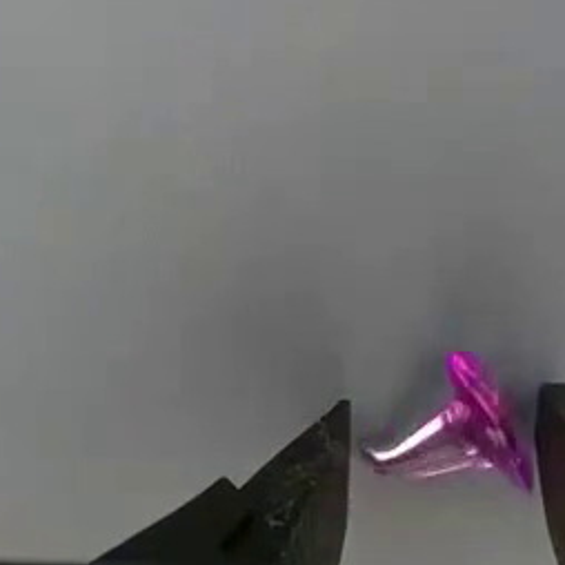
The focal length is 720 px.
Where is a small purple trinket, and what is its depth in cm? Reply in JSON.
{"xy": [457, 434], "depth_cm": 10.2}
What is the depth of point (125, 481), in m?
0.10
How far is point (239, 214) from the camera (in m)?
0.10
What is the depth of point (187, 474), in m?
0.10
